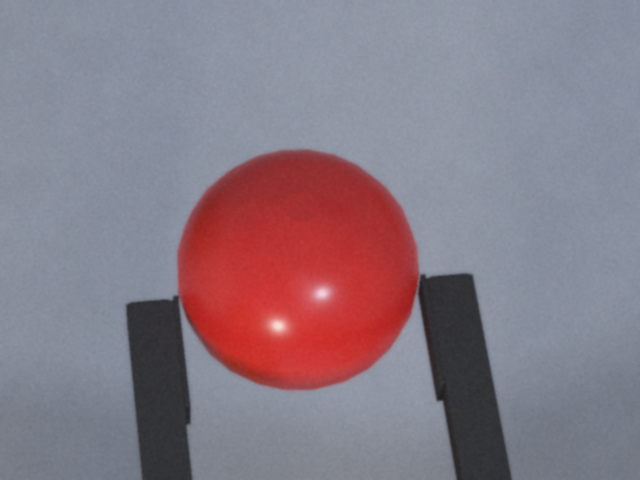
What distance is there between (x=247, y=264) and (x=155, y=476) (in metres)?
0.063

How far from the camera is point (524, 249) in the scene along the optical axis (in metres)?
1.568

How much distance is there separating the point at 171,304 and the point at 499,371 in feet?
2.842

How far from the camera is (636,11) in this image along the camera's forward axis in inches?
62.84

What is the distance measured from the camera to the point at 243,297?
0.682 metres

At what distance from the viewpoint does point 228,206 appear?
69.1cm

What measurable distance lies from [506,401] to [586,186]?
14.8 cm

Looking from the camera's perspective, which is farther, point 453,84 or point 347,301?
point 453,84

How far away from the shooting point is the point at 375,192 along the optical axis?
27.49 inches

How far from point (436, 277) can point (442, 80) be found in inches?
34.80

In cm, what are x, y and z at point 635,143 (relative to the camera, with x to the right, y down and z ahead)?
(20.2, -6.2, 158.0)

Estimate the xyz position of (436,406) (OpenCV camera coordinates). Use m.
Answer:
(0.073, 0.105, 1.550)

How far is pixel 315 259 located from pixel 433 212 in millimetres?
896

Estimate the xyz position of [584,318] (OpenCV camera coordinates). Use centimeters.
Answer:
(16.7, 5.0, 156.0)

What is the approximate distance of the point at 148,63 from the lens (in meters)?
1.590

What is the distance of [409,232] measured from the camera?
70.4cm

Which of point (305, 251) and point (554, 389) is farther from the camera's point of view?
point (554, 389)

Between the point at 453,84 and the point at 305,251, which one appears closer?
the point at 305,251

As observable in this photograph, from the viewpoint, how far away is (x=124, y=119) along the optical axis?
158.4cm

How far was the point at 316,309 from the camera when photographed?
0.680m

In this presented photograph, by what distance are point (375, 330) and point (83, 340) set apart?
0.883m
